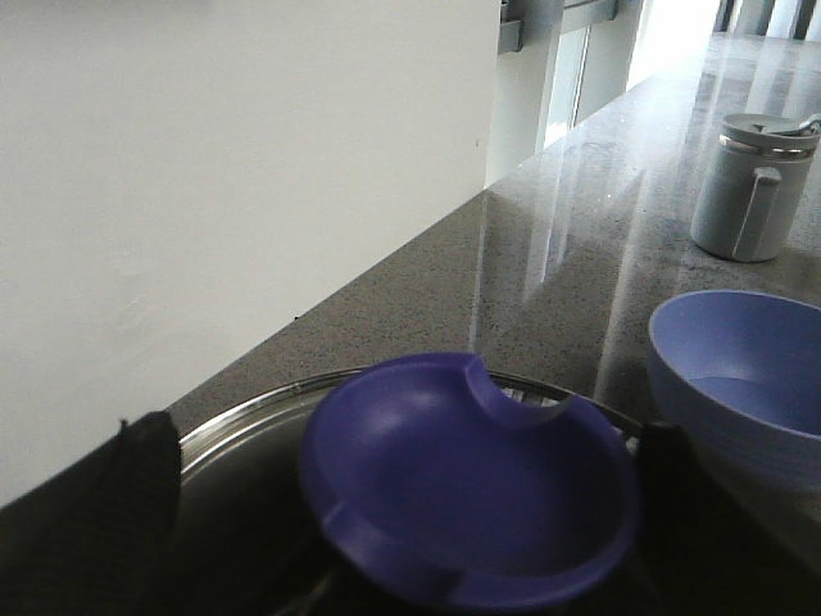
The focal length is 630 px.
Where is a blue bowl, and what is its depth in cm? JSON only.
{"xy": [471, 499], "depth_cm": 12.6}
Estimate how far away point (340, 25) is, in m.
0.433
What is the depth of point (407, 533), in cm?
11.9
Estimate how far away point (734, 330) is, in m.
0.433
